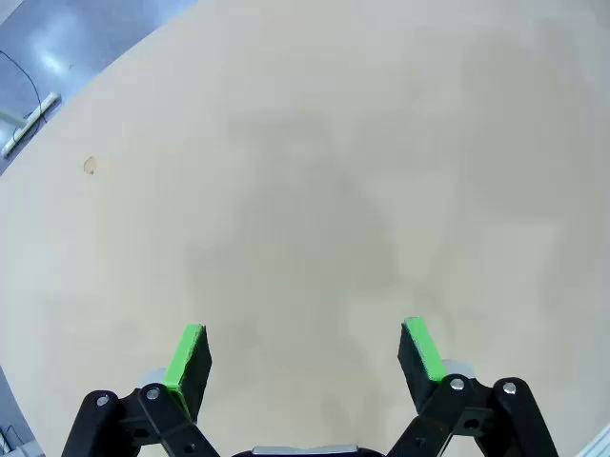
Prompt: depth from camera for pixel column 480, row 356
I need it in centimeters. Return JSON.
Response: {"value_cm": 23.2}

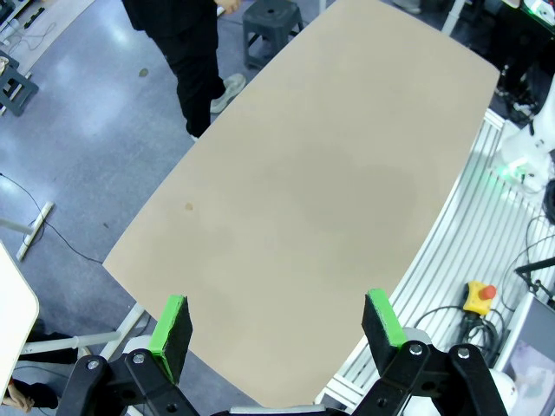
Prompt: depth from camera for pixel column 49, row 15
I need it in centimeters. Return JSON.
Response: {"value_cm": 250.9}

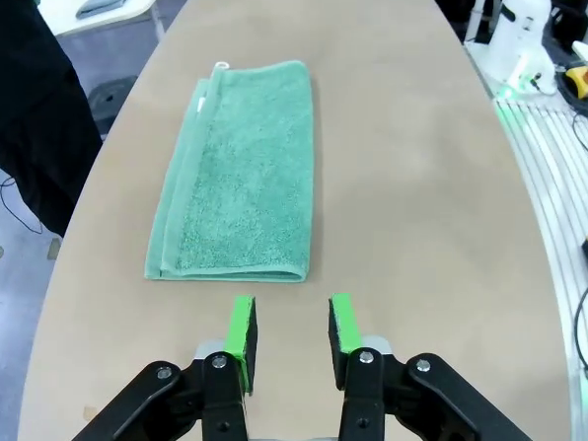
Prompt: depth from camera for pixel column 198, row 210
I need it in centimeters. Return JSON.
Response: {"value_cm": 40.7}

